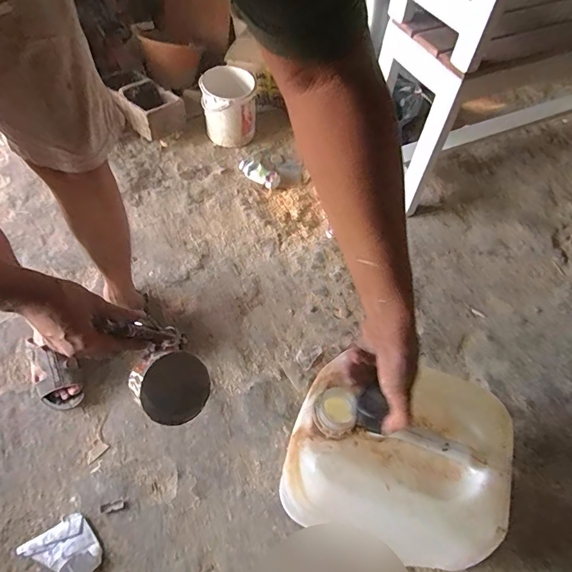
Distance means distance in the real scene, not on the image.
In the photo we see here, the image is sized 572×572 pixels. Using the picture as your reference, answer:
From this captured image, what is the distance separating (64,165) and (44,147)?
3.1cm

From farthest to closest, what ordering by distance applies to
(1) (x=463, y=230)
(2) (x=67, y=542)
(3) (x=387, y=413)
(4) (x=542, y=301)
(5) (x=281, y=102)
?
(5) (x=281, y=102) > (1) (x=463, y=230) > (4) (x=542, y=301) > (2) (x=67, y=542) > (3) (x=387, y=413)

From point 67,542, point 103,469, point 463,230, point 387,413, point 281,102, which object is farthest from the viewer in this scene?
point 281,102

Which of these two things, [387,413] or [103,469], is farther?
[103,469]

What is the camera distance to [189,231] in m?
1.22

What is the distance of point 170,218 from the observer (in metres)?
1.24

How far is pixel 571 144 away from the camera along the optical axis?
1.52 metres

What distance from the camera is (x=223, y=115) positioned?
134.1 cm

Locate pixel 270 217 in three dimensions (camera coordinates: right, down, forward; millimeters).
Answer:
(-51, -224, 1278)

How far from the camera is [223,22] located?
1.65 m

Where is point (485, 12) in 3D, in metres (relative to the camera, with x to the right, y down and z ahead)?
(0.392, -0.537, 0.773)

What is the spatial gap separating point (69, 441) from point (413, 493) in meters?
0.76

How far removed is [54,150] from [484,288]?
1.08 metres

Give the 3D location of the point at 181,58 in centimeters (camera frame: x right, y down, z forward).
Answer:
(-42.5, -92.7, 160.5)

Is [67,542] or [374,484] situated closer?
[374,484]

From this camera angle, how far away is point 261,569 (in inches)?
29.67

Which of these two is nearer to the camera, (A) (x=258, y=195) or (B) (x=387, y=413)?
(B) (x=387, y=413)

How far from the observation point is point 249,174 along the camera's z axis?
1354mm

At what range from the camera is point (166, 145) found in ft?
4.60

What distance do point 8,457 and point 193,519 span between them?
0.42m

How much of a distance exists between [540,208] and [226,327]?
3.667 ft

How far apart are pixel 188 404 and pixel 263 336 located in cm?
60.6

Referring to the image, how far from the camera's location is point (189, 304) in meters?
1.08
